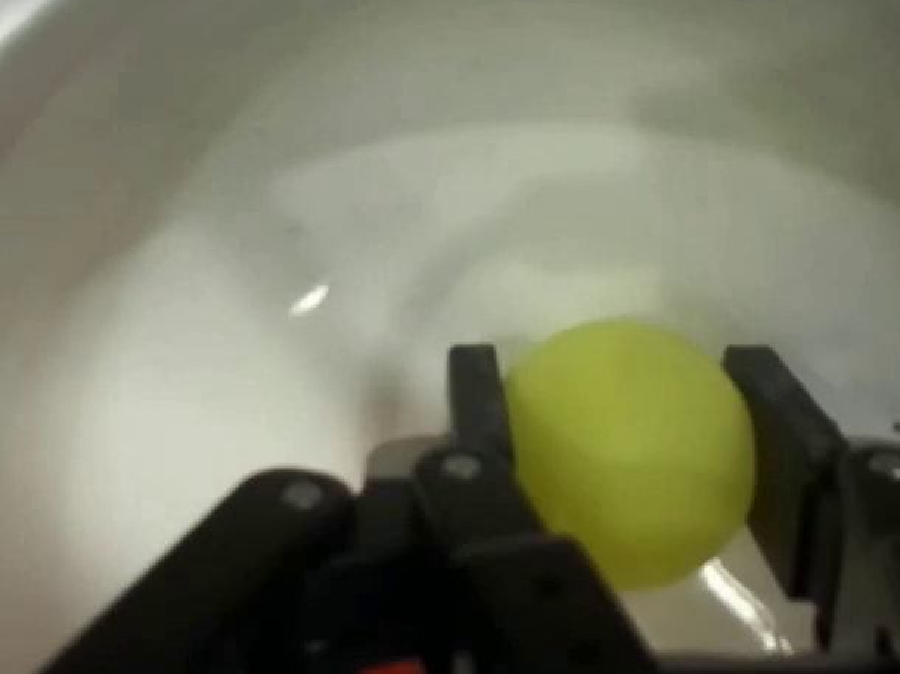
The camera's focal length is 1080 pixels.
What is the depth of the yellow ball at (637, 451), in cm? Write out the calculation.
Actual size: about 3.7 cm
Endpoints: (568, 329), (703, 566)
Apparent size = sqrt((703 - 568)^2 + (566 - 329)^2) = 273 px
Depth = focal length * actual size / apparent size = 1080 * 3.7 / 273 = 14.6 cm
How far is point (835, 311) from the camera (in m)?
0.168
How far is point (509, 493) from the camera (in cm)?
12.0
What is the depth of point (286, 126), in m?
0.161
